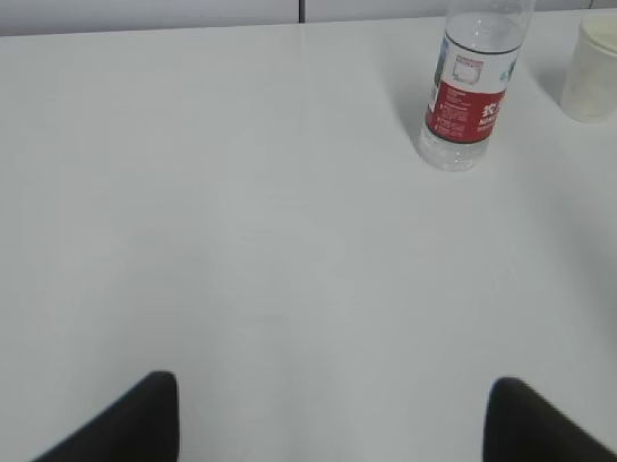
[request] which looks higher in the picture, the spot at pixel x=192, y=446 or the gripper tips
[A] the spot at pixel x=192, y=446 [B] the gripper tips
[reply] B
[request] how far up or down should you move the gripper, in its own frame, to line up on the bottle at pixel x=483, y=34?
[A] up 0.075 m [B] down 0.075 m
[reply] A
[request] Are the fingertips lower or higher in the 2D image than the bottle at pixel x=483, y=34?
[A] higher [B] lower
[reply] B
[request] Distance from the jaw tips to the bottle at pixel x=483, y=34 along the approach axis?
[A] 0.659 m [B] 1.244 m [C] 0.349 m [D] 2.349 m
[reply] C
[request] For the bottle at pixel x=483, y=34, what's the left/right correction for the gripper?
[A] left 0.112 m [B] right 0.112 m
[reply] B
